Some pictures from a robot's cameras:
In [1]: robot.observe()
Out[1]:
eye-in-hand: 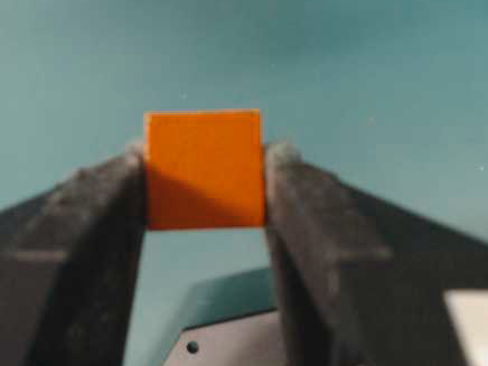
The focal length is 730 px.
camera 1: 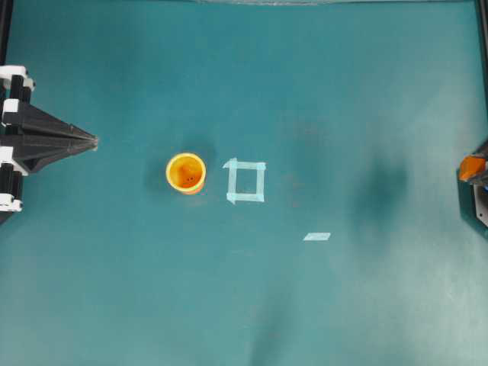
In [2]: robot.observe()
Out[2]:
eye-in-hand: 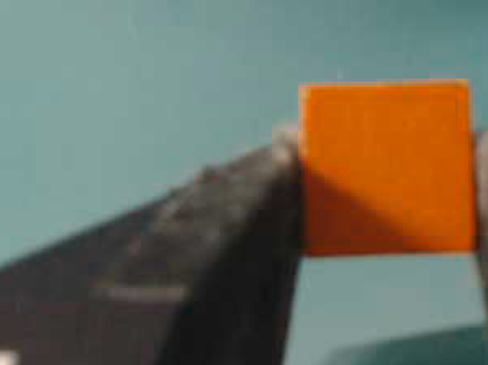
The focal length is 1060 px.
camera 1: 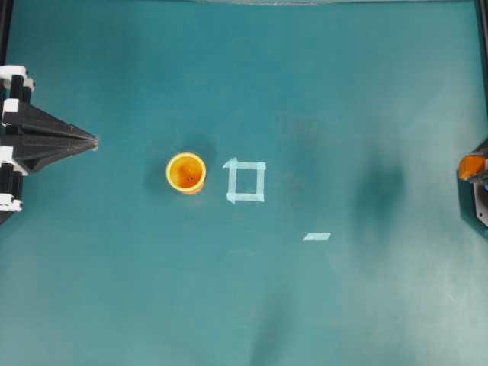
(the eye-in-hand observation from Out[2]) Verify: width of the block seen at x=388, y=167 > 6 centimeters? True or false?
false
